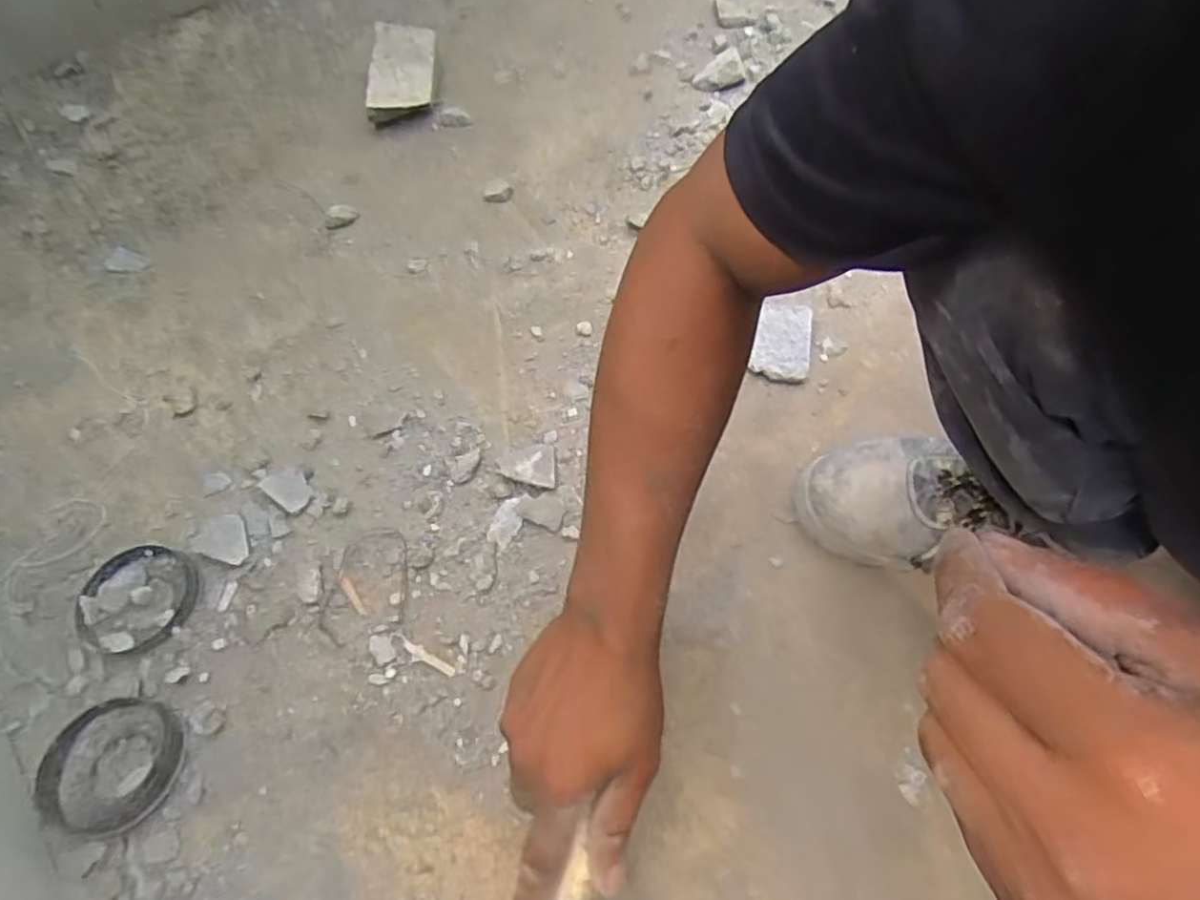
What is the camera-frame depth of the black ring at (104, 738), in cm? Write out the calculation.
Opposite edges: (38, 767), (180, 767)
Actual size across the line of sight ≈ 9.8 cm
Size in pixels = 180 - 38 = 142 px
Focal length ≈ 680 px
Distance from the camera = focal length × actual size / size in pixels = 680 × 9.8 / 142 = 46.9 cm
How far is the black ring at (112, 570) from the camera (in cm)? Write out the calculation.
Opposite edges: (75, 600), (197, 600)
Actual size across the line of sight ≈ 9.6 cm
Size in pixels = 197 - 75 = 122 px
Distance from the camera = focal length × actual size / size in pixels = 680 × 9.6 / 122 = 53.5 cm
